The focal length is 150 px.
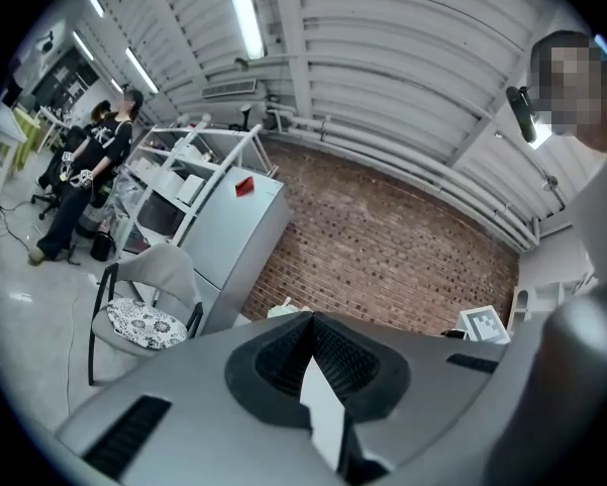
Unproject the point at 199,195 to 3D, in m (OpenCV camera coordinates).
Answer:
(-0.854, -0.381, 1.088)

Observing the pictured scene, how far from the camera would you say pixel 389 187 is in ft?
5.395

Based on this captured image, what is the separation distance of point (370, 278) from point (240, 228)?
4.106 feet

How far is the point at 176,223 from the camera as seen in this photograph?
1643 mm

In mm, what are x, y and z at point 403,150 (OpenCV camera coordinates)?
(1024, -956, 1237)

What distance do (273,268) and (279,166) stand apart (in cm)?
134.6

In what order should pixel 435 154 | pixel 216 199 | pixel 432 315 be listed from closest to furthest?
pixel 216 199 → pixel 432 315 → pixel 435 154

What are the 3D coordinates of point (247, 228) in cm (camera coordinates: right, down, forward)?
(-38.3, -9.6, 101.9)

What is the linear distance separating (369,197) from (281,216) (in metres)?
1.048

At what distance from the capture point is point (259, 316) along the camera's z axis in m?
1.458

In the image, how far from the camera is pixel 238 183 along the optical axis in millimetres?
1087

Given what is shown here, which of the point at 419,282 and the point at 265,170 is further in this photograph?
the point at 265,170

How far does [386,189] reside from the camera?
164.2cm

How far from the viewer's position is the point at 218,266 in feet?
3.209

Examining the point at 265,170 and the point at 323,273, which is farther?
the point at 265,170

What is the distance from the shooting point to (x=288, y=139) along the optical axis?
2.006m

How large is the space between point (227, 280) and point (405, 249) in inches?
66.21

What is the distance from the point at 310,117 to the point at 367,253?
195.5 centimetres

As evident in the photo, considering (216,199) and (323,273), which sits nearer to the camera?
(216,199)

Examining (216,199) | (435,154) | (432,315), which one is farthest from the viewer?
(435,154)

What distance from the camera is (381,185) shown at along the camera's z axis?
5.463ft

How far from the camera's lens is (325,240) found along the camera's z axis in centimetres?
157.5

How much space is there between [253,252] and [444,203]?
7.621 ft
